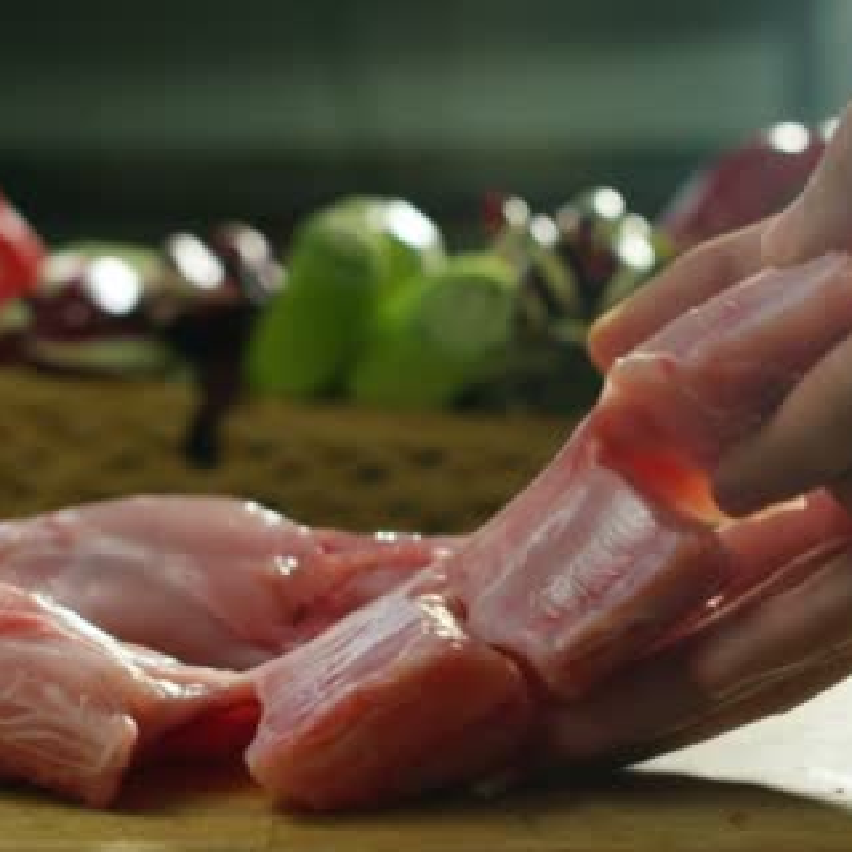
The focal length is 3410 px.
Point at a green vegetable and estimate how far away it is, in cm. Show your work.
Pixel: (336, 291)
Edges: (259, 390), (406, 203)
Apparent size = √((406 − 259)² + (390 − 203)²) = 238 px
True size ≈ 6.4 cm
Distance from the camera = focal length × true size / apparent size = 3410 × 6.4 / 238 = 91.7 cm
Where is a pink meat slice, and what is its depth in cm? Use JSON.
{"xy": [89, 571], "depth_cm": 66.1}
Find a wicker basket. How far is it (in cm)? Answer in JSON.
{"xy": [256, 448], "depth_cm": 91.6}
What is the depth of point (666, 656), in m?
0.593
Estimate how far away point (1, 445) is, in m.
0.954
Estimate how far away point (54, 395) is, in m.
0.937
